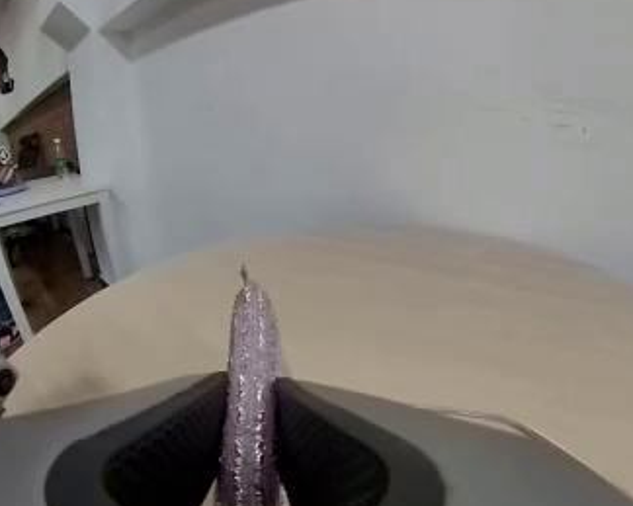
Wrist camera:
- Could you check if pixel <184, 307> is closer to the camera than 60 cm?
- Yes.
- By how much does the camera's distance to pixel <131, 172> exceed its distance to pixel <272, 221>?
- 25.1 cm.
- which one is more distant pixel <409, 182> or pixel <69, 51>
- Pixel <69, 51>.
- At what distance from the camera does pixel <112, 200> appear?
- 115.6 cm.
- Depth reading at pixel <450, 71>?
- 58.3 cm.
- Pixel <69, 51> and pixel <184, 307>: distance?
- 173.5 cm.
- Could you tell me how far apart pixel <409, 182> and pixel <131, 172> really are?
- 123.6 cm.
